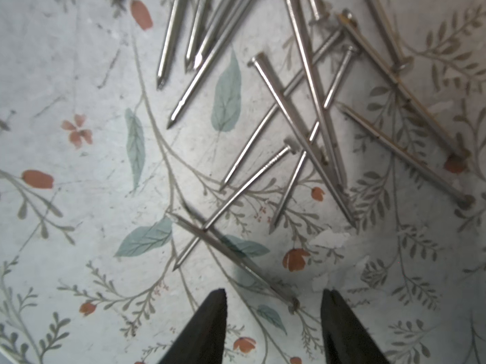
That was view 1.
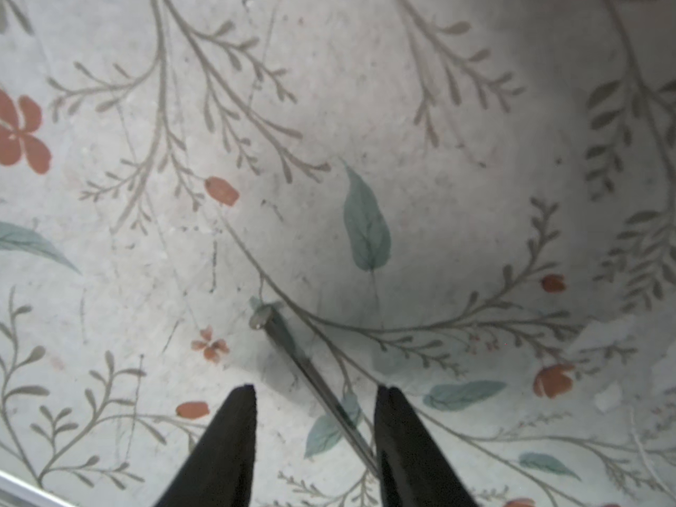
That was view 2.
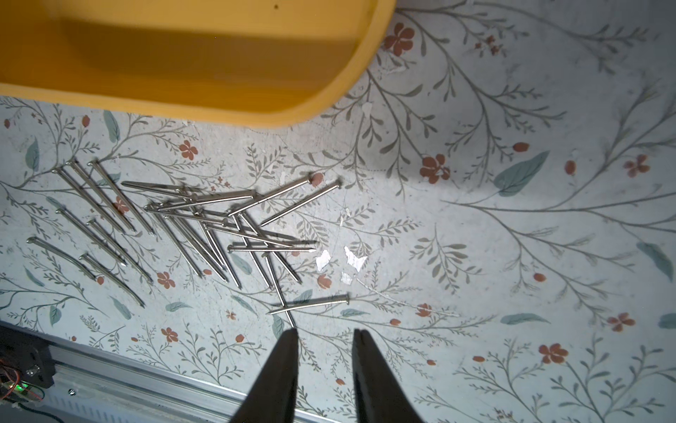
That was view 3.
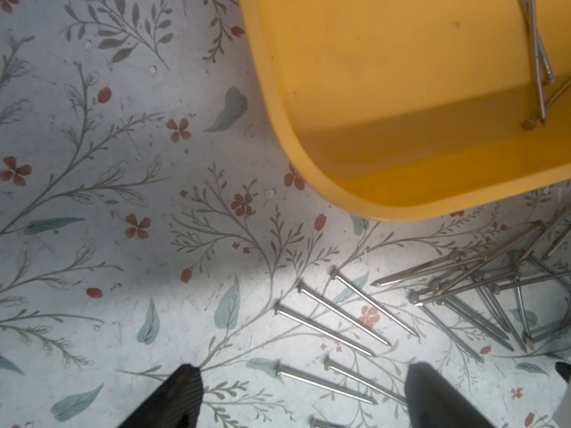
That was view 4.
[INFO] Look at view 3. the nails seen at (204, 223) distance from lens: 0.197 m
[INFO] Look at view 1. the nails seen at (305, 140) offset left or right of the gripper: right 0.010 m
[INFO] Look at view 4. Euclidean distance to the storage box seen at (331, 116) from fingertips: 0.123 m
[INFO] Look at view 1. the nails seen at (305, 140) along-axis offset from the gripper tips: 0.025 m
